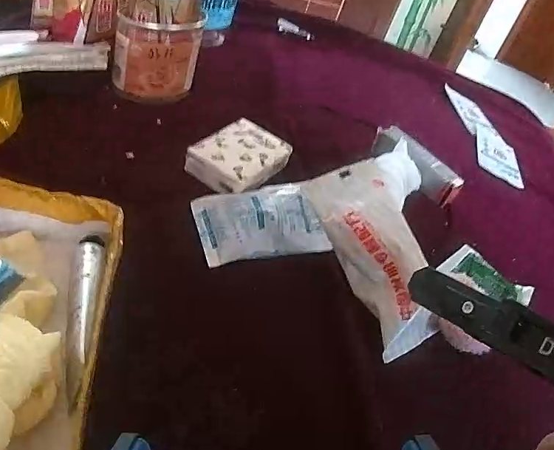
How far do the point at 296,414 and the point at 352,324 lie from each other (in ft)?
0.255

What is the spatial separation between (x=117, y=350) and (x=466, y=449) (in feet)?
0.714

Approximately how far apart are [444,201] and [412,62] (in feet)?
1.254

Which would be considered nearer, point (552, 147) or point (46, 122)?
point (46, 122)

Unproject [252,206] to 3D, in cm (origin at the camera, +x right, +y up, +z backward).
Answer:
(-1.7, 1.3, -30.6)

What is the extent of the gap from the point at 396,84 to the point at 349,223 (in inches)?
16.55

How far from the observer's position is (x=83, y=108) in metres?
0.384

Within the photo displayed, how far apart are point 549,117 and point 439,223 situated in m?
3.978

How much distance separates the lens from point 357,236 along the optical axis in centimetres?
28.0

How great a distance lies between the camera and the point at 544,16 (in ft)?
12.446

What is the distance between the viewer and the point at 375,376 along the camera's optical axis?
0.853ft

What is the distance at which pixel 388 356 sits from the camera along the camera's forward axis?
271 millimetres

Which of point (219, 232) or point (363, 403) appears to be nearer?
point (363, 403)

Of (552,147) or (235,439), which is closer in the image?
(235,439)

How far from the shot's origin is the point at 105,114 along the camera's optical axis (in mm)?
384

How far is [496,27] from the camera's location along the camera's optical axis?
13.224 ft

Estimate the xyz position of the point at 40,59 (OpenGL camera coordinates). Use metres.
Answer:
(-0.190, 0.146, -0.321)

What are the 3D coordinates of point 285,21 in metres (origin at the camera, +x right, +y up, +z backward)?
(0.013, 0.325, -0.665)

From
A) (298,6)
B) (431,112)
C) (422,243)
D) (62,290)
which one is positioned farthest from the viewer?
(298,6)

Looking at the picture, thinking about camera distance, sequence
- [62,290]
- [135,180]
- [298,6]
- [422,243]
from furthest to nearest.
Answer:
[298,6]
[422,243]
[135,180]
[62,290]

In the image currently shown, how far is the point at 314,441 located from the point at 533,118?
780 millimetres

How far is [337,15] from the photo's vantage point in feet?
3.974

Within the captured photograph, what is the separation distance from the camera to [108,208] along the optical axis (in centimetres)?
25.3
